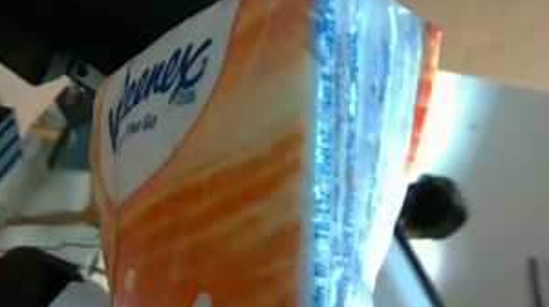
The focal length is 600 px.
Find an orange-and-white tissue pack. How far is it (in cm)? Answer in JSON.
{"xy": [251, 139], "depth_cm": 6.2}
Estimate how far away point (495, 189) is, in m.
4.24
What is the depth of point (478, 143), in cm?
411.3
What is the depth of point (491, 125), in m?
4.02
